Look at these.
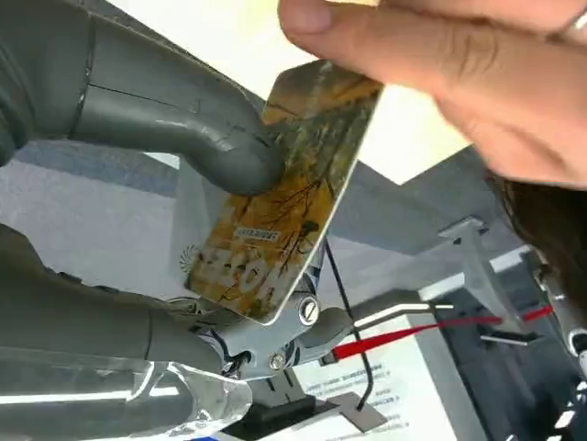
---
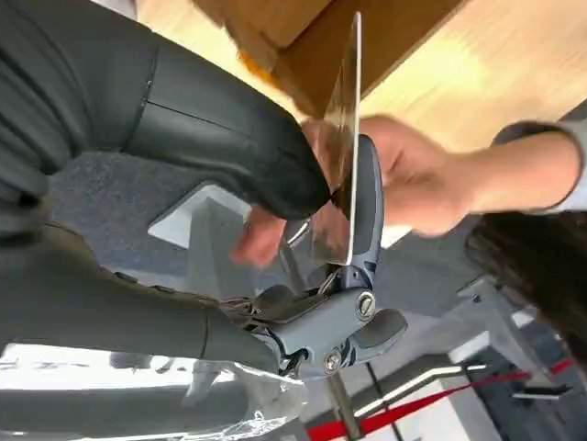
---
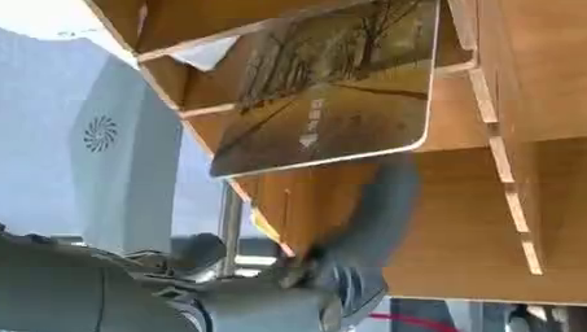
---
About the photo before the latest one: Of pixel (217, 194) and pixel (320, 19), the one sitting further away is pixel (217, 194).
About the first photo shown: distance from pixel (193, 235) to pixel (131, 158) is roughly 1.7 feet
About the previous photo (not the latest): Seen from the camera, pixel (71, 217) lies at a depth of 4.6 feet.
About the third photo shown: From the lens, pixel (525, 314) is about 6.5 feet away.
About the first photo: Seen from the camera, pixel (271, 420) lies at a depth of 3.2 feet.
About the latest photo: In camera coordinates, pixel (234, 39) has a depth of 0.6 feet.
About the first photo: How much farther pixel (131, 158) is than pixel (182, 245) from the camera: 0.8 feet.
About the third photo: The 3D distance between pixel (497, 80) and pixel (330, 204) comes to 0.4 feet.
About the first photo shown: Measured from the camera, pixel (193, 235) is 4.2 feet away.
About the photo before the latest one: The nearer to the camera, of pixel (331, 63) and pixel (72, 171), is pixel (331, 63).
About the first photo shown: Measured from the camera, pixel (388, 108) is 1.4 feet away.
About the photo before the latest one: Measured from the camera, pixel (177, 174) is 4.6 feet away.
